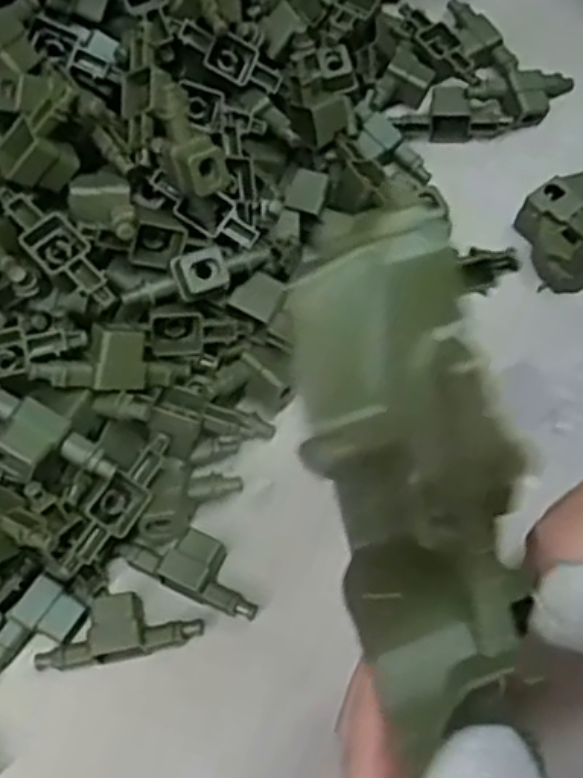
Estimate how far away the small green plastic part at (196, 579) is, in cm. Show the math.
Opposite edges: (124, 545), (257, 612)
Physical size ≈ 6.5 cm
Size in the image = sqrt((257 - 124)^2 + (612 - 545)^2) = 149 px
Focal length ≈ 860 px
Distance = focal length * physical size / size in the image = 860 * 6.5 / 149 = 37.5 cm
